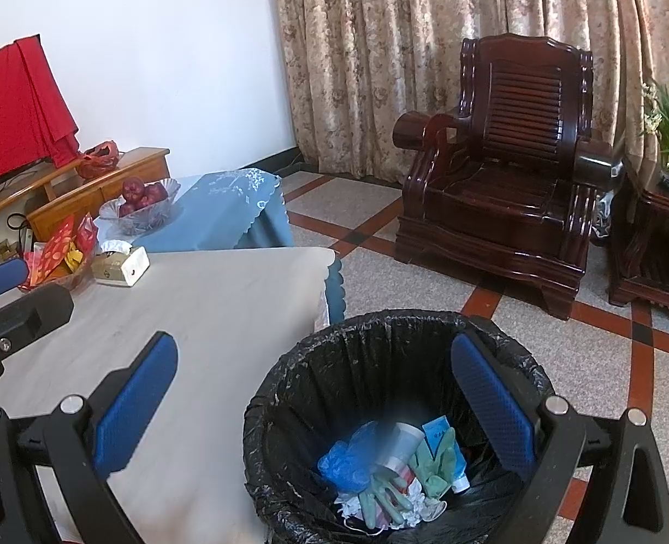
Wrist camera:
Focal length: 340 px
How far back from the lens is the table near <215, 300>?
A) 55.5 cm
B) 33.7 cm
A) 55.5 cm
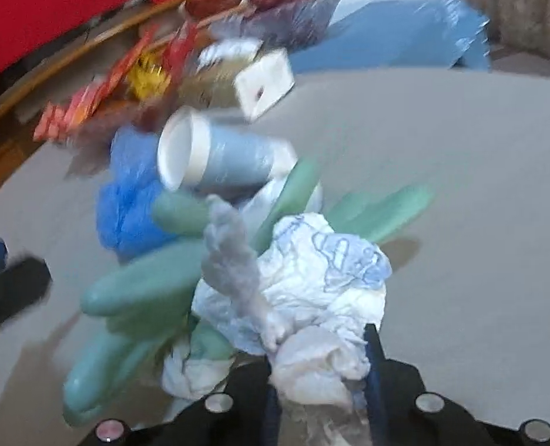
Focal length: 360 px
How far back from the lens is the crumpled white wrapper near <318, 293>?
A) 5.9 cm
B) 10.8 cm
B) 10.8 cm
